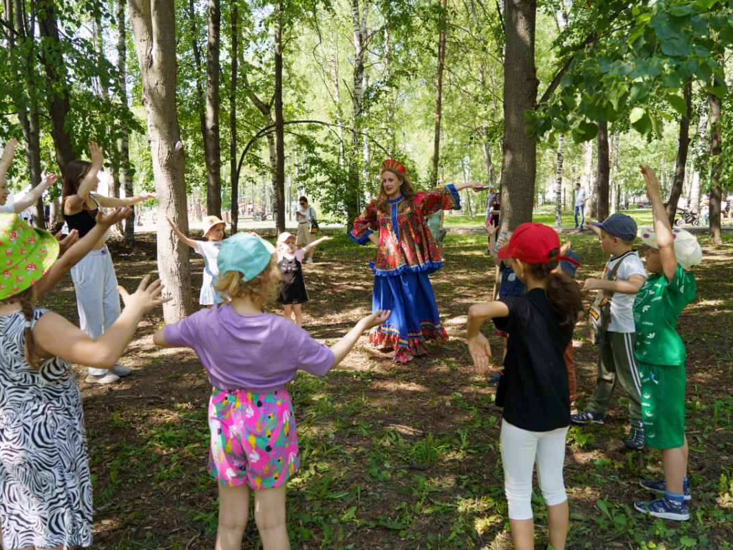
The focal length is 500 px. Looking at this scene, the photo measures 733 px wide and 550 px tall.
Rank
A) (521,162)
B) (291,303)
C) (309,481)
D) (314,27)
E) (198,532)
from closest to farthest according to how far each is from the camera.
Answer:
(198,532), (309,481), (521,162), (291,303), (314,27)

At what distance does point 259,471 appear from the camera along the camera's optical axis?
2213mm

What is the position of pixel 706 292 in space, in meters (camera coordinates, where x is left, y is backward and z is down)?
(-5.91, -8.82, 0.31)

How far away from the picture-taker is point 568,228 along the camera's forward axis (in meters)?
21.9

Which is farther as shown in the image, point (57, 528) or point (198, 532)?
point (198, 532)

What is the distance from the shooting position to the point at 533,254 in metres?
2.41

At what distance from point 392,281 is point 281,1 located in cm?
863

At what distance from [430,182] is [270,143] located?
619cm

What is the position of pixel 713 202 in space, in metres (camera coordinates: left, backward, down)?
(-9.95, -14.56, -2.07)

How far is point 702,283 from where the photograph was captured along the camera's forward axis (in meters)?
9.55

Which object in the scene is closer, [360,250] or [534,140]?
[534,140]

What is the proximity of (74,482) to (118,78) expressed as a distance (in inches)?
303

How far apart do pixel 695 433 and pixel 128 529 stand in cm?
416

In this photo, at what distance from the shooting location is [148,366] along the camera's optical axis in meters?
5.52

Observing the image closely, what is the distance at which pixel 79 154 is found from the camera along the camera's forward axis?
317 inches

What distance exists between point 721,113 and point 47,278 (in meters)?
16.4

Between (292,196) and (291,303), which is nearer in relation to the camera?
(291,303)

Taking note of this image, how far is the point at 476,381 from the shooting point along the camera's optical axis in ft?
17.0

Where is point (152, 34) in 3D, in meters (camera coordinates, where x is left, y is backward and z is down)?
(2.27, -5.24, -2.54)

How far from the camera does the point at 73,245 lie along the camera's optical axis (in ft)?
8.34

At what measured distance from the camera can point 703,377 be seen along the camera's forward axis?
5.17 metres

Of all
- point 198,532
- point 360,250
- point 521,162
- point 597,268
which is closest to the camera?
point 198,532

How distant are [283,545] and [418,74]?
84.5 feet
